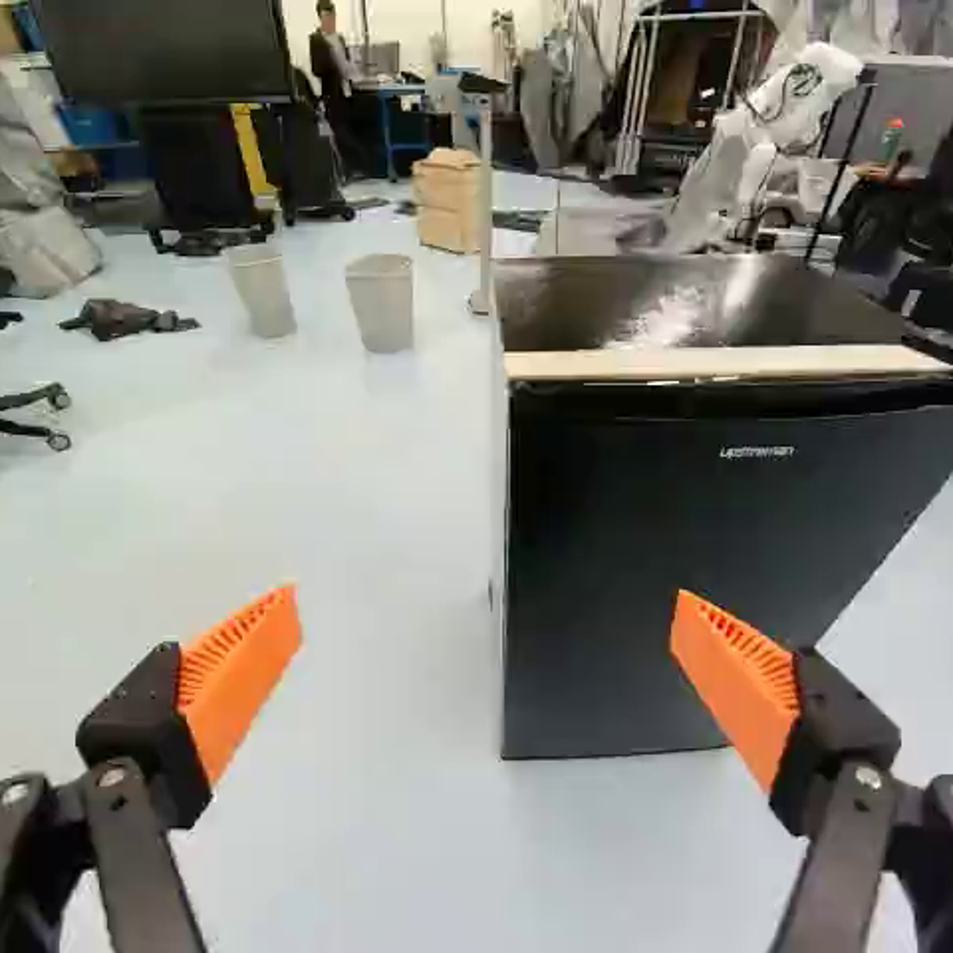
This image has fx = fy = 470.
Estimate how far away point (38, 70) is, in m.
3.363
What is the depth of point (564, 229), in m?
3.630
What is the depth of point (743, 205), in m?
2.117
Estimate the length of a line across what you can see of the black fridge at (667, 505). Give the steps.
True size ≈ 45.5 cm
Opposite edges: (504, 507), (931, 502)
Size in the image = sqrt((931 - 504)^2 + (507 - 502)^2) = 427 px
